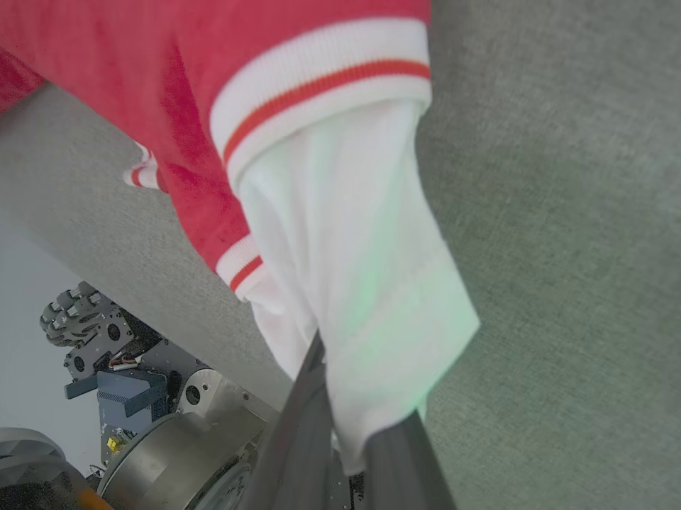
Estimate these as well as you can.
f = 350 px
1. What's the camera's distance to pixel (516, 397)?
0.124 meters.
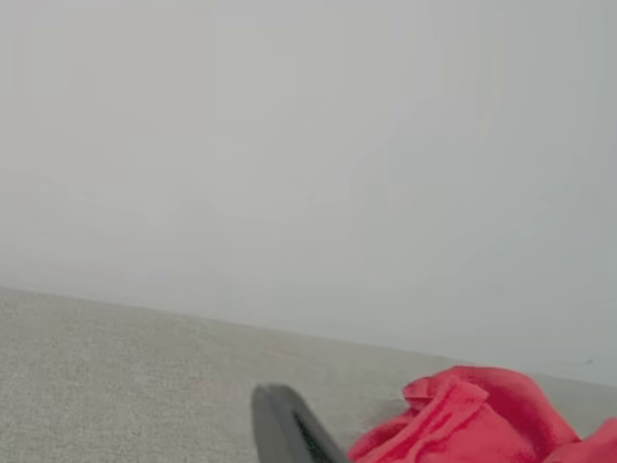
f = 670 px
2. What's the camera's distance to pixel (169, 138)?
0.627 meters.
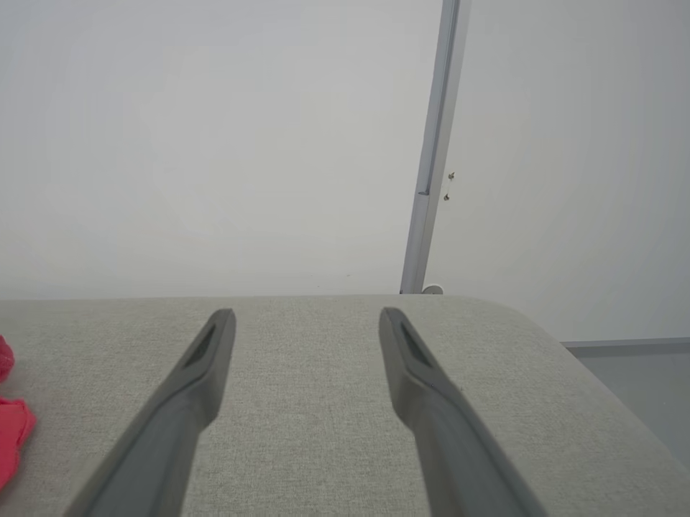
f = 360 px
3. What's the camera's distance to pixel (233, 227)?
0.573 meters.
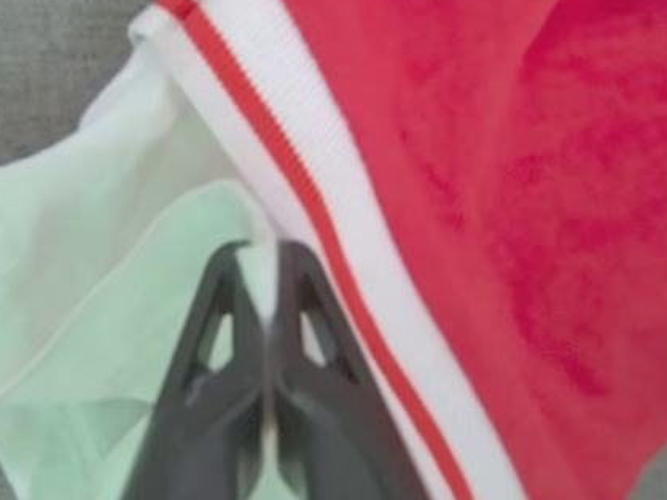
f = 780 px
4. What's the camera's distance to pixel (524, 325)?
0.152 meters.
